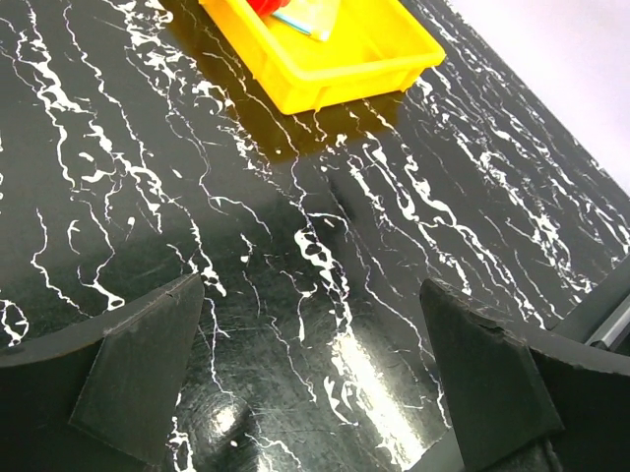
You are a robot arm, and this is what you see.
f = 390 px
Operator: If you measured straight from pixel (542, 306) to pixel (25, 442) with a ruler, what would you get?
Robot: Approximately 0.457 m.
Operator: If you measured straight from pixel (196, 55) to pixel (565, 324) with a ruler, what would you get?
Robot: Approximately 0.492 m.
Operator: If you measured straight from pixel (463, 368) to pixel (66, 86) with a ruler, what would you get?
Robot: Approximately 0.380 m.
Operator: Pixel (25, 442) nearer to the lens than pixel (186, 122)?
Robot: yes
